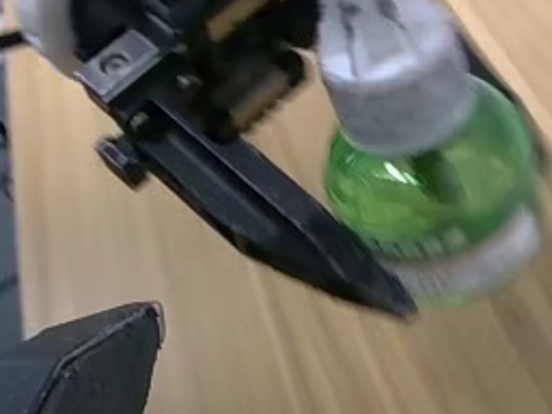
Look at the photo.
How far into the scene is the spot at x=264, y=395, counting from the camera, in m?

0.307 m

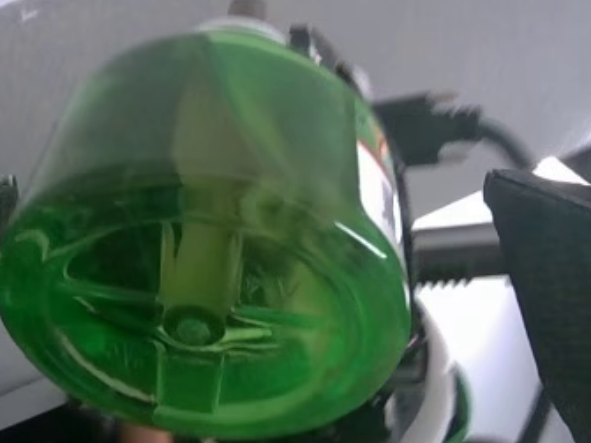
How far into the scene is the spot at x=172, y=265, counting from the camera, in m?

0.079 m

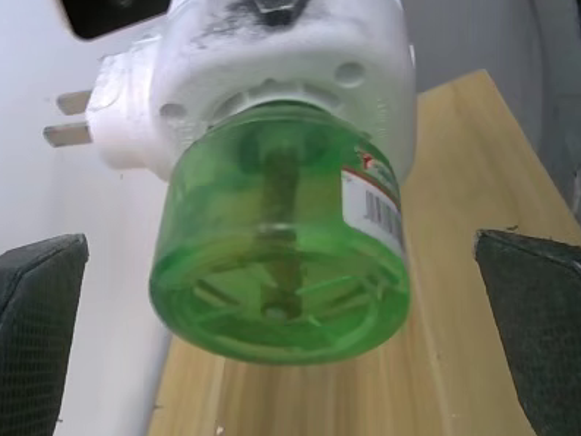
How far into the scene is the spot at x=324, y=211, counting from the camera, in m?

0.084 m

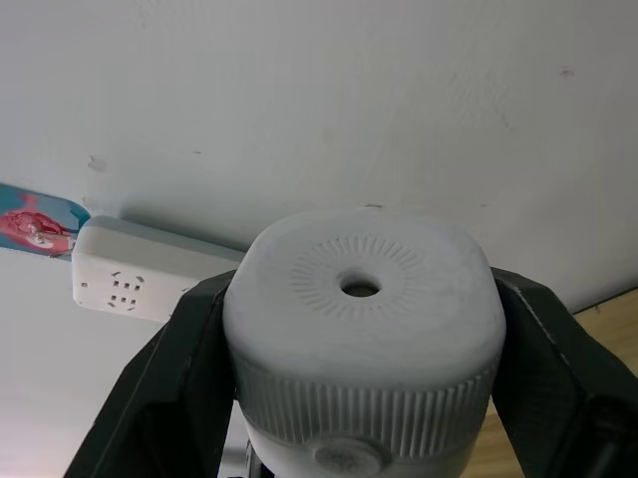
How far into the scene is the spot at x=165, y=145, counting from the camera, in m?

0.197 m

